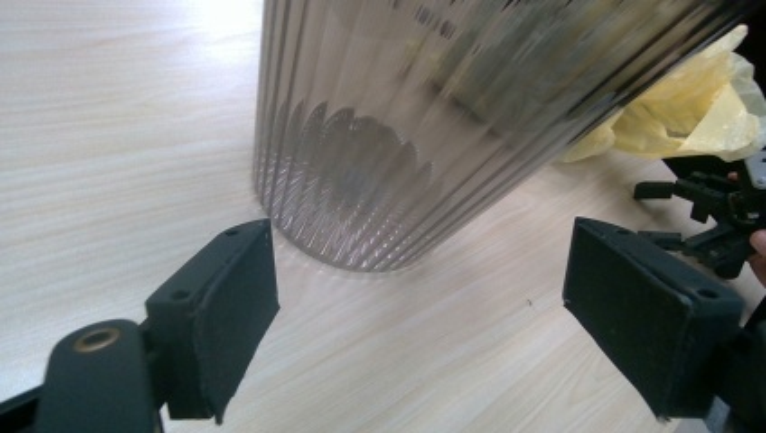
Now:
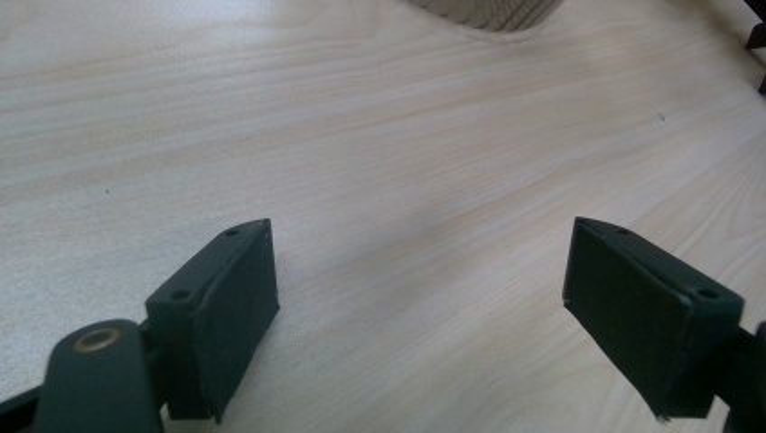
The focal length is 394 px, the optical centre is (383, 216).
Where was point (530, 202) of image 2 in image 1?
[399, 413]
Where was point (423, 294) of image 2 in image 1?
out of view
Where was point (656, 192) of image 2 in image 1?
[509, 377]
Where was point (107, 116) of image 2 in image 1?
hidden
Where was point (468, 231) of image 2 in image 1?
out of view
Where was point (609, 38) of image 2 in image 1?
[495, 236]
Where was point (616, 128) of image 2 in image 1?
[484, 326]
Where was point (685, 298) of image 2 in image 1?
on the gripper
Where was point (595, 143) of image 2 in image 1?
[462, 346]
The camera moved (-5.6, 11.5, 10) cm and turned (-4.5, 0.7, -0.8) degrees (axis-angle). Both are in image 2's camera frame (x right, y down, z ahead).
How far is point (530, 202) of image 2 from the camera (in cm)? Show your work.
In image 1: (399, 413)
Lens distortion: small
With the camera's turn undone = (399, 413) rotated by (4.5, -0.7, 0.8) degrees = (391, 376)
Disparity in y = 376 − 202 = 174 px
Pixels from centre = 376 − 216 = 160 px
Depth = (focal length × move down − pixels from centre × move ahead) / disparity = (394 × 11.5 − 160 × 10) / 174 = (4531 − 1600) / 174 = 2931 / 174 = 16.8 cm
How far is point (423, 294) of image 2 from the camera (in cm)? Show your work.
In image 1: out of view, so can't triangulate
Estimated depth ≈ 12.6 cm
